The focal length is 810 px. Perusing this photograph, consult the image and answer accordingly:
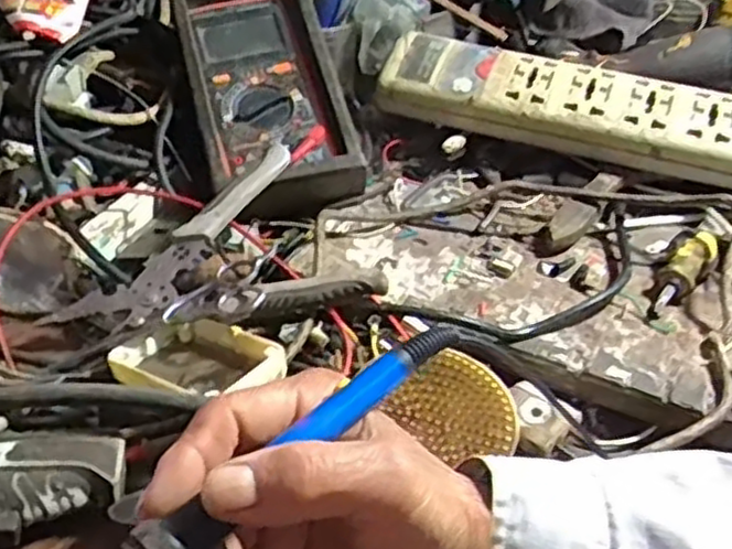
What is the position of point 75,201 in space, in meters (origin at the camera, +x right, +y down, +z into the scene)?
(-0.195, -0.049, 0.545)

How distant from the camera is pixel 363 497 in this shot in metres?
0.261

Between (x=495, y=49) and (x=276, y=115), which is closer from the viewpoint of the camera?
(x=276, y=115)

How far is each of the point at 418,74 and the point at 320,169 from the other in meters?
0.142

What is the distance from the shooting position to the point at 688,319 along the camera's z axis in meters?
0.521

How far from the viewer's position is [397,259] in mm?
556

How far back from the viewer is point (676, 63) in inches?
28.41

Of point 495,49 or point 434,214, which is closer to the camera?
point 434,214

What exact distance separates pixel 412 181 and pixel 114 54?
263 millimetres

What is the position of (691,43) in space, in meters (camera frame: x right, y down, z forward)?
(0.292, -0.207, 0.719)

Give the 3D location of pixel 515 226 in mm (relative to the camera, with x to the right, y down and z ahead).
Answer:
(111, -36, 600)

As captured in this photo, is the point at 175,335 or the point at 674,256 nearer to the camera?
the point at 175,335

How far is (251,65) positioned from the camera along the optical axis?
0.621 meters

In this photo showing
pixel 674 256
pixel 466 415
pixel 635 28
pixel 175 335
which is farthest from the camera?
pixel 635 28

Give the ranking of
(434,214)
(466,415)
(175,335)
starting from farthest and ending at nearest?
1. (434,214)
2. (175,335)
3. (466,415)

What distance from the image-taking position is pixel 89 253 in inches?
19.90

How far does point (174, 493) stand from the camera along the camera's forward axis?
26.1 centimetres

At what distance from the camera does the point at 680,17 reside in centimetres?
86.9

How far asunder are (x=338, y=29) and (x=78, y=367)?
403 mm

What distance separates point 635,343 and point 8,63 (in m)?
0.474

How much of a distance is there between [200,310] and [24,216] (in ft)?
0.470

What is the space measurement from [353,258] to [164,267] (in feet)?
0.426

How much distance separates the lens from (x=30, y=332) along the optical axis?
19.83 inches
